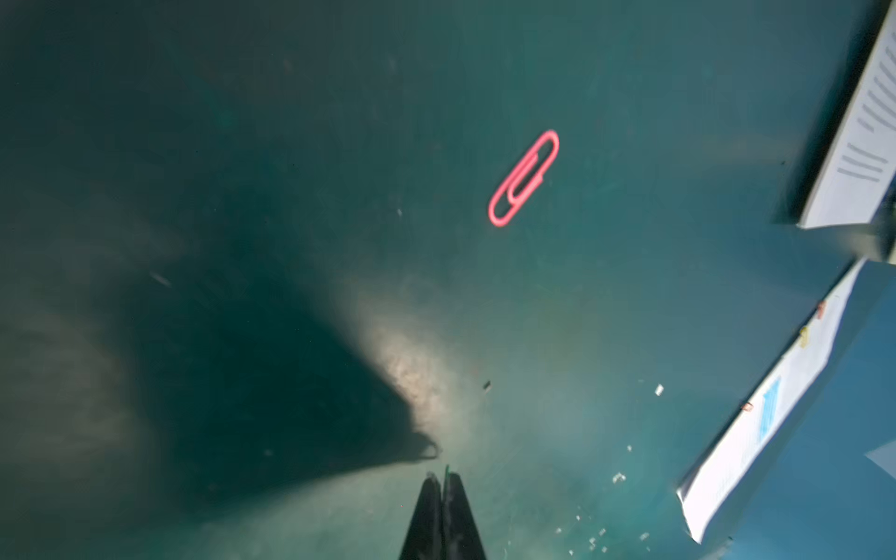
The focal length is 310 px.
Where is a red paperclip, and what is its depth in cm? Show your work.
Location: (518, 199)
Opposite edges: (490, 221), (558, 137)
Size in pixels = √((558 − 490)² + (221 − 137)²) = 108 px
Real size ≈ 2.9 cm
Depth = focal length × real size ÷ size in pixels = 310 × 2.9 ÷ 108 = 8.3 cm
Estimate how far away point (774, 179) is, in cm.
16.0
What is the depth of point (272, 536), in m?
0.09
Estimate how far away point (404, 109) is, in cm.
6.7
